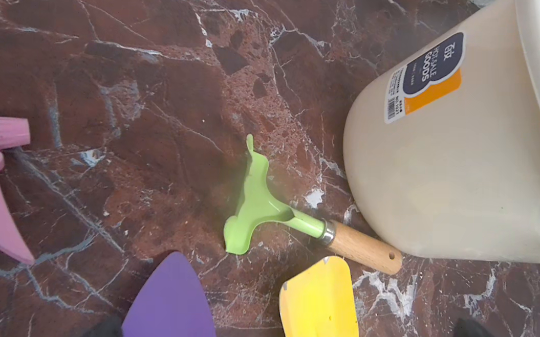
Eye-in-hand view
Relative to the camera, point x=471, y=158 sits at a depth of 207 mm.
In camera coordinates, point x=66, y=128 has a depth of 206 mm.
Point x=462, y=135 appears at a camera distance of 208 mm.
The camera sees point x=497, y=213 at a depth of 208 mm.
The depth at point x=119, y=64 is 229 mm.
